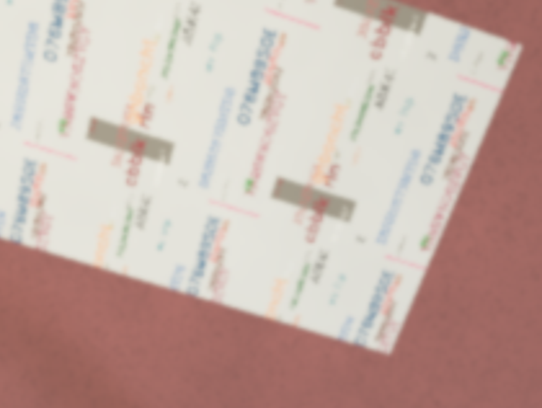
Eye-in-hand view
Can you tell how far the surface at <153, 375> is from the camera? Approx. 42.3 centimetres
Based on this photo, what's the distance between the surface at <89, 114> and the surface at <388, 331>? Approx. 23.6 centimetres
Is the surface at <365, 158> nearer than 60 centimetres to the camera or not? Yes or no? Yes
